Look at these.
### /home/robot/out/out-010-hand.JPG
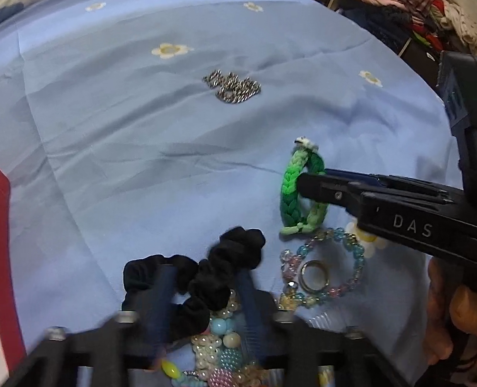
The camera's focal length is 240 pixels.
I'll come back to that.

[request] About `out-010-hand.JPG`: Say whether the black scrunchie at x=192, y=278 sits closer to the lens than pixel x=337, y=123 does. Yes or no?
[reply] Yes
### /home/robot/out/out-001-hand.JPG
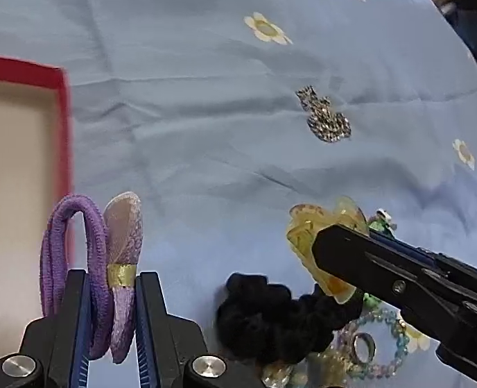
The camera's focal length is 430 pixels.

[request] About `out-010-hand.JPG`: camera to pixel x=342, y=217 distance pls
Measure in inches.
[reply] ~7.1 inches
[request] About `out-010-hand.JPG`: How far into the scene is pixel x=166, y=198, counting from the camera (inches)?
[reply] ~6.2 inches
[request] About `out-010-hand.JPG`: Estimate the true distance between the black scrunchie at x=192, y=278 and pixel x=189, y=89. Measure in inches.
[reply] ~7.3 inches
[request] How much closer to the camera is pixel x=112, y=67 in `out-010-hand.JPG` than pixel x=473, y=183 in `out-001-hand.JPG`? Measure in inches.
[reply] 11.0 inches
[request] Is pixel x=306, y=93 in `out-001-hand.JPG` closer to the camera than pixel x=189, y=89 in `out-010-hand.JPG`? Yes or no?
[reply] No
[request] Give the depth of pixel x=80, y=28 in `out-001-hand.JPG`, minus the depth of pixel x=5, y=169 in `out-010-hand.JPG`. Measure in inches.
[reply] 5.2 inches
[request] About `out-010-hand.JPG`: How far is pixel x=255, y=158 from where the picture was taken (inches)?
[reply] ~7.6 inches
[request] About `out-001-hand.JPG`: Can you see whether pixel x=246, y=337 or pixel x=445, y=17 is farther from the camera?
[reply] Pixel x=445, y=17
